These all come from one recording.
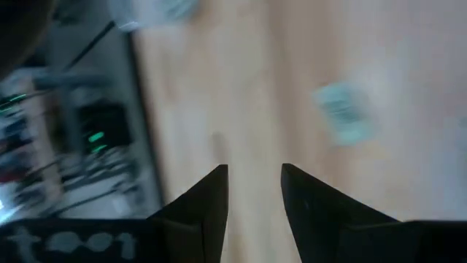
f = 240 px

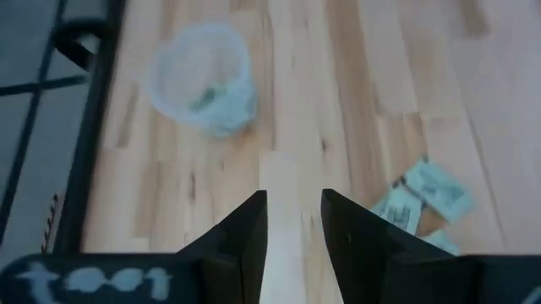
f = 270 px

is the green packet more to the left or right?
right
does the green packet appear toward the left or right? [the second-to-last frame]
right
